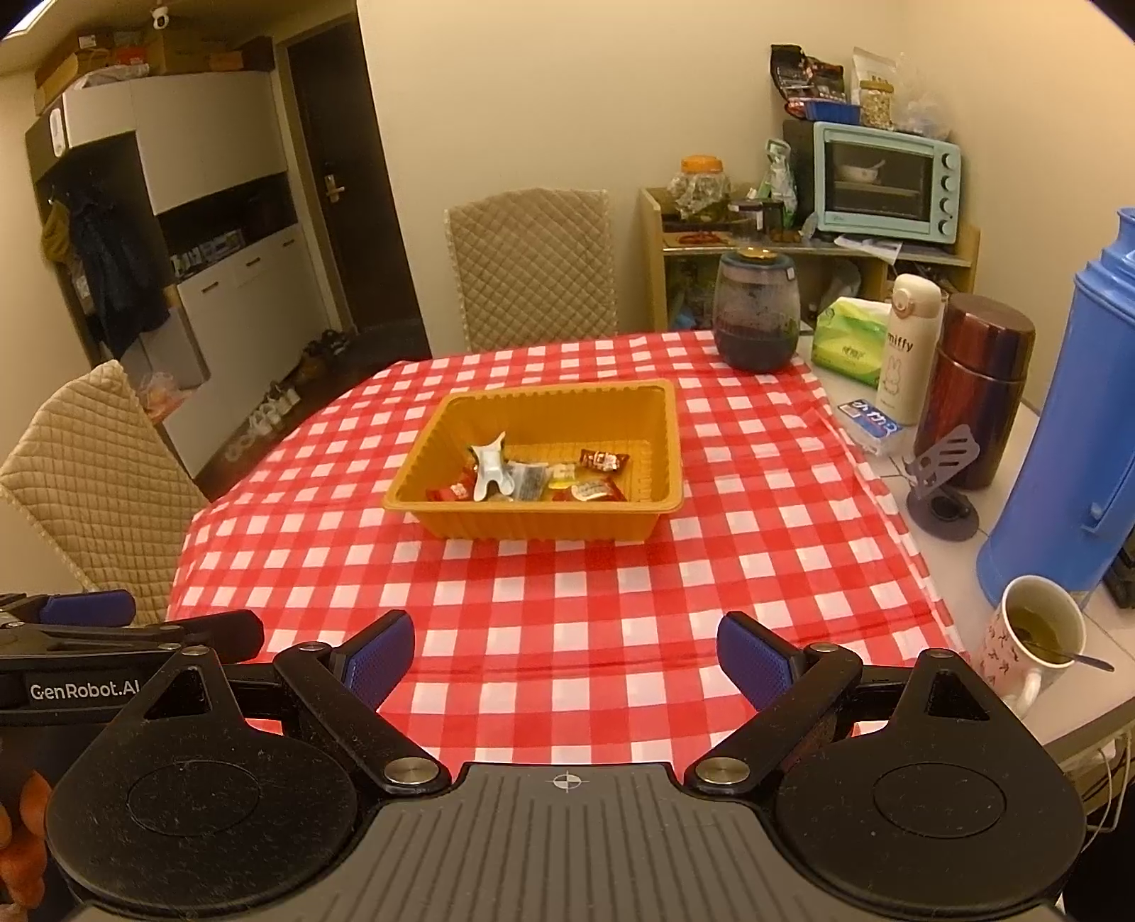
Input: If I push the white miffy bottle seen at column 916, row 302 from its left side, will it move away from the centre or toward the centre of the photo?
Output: Away from the centre
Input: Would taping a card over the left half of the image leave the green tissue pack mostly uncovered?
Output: Yes
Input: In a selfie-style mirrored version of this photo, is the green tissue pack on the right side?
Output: No
